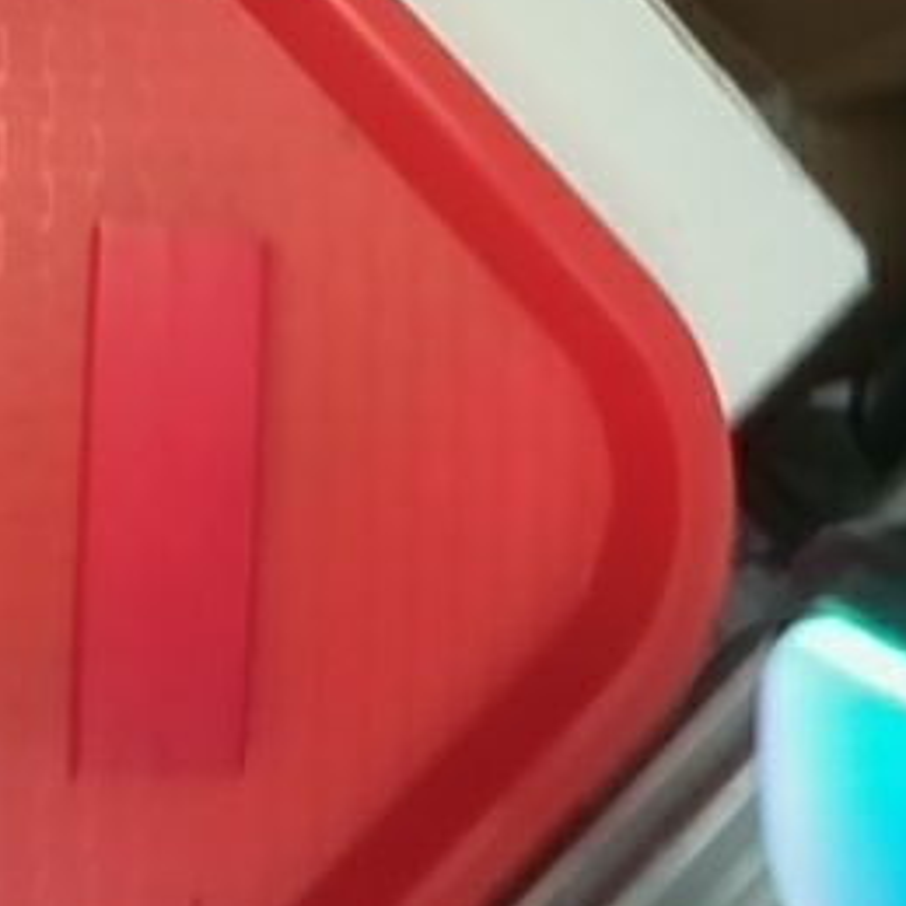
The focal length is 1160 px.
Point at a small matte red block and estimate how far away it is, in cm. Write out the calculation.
Position in the image: (176, 320)
Endpoints: (158, 770), (178, 229)
Size in the image = sqrt((178 - 158)**2 + (770 - 229)**2) = 541 px
Real size ~ 9.8 cm
Depth = focal length * real size / size in the image = 1160 * 9.8 / 541 = 21.0 cm
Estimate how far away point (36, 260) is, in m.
0.207
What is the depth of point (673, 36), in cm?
22.7
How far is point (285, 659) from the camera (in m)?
0.212
